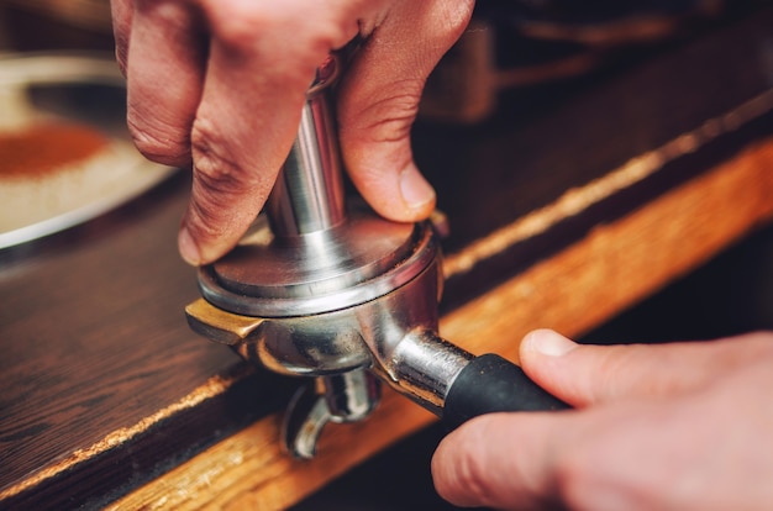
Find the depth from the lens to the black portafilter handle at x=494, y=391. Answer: Roughly 29.3 cm from the viewpoint.
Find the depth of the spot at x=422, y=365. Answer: Roughly 31.8 cm from the viewpoint.
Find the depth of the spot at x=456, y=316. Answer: Roughly 42.6 cm from the viewpoint.
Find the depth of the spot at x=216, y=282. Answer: Roughly 33.6 cm from the viewpoint.
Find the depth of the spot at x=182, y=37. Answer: Roughly 29.4 cm from the viewpoint.
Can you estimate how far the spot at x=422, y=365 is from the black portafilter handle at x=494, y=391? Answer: Just about 3.1 cm.
